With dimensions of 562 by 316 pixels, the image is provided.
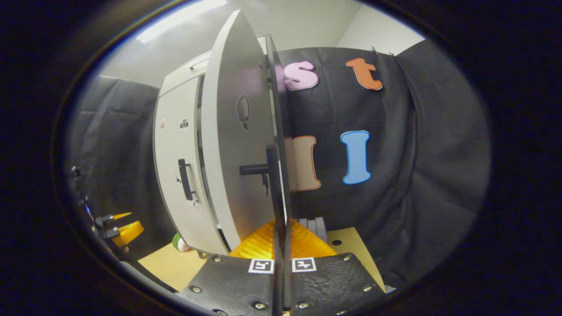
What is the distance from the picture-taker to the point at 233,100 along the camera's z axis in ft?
0.413

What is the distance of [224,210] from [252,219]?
4.8cm

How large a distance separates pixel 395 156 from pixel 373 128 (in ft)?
0.765

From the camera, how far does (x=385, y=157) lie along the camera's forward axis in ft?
2.113

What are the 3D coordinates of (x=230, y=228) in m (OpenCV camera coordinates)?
(-0.046, 0.068, 0.107)

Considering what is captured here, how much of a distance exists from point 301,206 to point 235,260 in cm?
77.0

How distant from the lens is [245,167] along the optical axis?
13.1cm

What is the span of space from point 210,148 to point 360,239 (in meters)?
0.917

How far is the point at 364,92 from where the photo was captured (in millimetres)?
616

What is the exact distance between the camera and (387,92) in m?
0.577

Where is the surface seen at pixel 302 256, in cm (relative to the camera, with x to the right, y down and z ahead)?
(1.3, 7.1, 7.2)

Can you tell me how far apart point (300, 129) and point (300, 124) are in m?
0.026

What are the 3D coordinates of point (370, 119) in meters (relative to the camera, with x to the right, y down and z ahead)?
(0.493, -0.264, 0.636)

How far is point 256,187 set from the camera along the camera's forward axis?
0.565ft

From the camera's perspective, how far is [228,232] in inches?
4.24

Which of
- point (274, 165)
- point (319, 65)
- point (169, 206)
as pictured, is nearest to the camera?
point (274, 165)

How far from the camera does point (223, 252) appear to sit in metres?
0.402

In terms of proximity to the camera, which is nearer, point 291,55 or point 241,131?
point 241,131

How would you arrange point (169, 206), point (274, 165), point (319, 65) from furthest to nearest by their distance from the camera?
point (319, 65), point (169, 206), point (274, 165)

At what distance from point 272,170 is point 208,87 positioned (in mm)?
104

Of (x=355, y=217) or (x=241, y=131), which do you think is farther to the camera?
(x=355, y=217)

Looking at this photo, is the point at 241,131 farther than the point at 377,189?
No

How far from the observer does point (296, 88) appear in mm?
671
